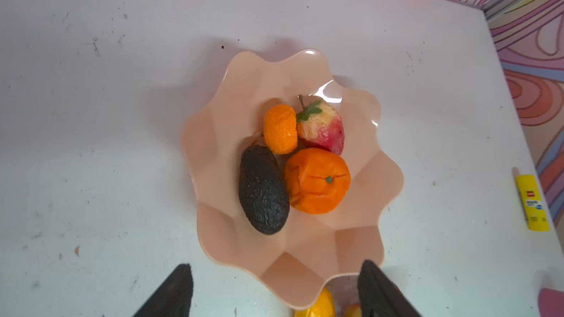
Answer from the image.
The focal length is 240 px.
- To head to the small orange at <316, 171>, should the peach-pink fruit bowl at <320, 247> move down or up in the image?
- up
- Which side of the peach-pink fruit bowl at <320, 247> are the gripper jaws on in the image, right or left?
- left
- Is the dark avocado within 34 cm of the gripper's fingertips in a straight line? (yes/no)
- yes
- With the small orange at <316, 171> fixed, is moving the gripper to the right what it would take to align them? (yes/no)
- yes
